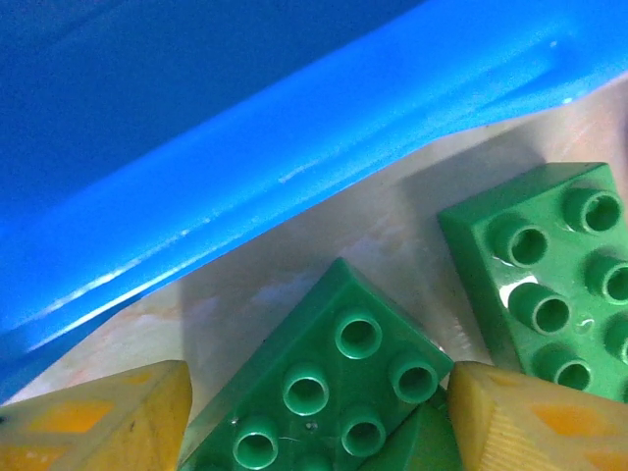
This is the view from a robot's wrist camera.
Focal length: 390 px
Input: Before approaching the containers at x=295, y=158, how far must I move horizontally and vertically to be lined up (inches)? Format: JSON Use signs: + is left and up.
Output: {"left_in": 0.1, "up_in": 2.4}
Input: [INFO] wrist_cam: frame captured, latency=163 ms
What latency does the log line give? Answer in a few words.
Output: 163 ms
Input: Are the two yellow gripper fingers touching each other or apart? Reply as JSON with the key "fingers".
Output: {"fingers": "apart"}
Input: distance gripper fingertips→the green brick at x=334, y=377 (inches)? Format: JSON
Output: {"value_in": 0.6}
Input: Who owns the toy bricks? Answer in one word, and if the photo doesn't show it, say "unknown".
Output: Unknown
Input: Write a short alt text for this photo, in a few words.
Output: Green toy bricks beside a blue plastic object
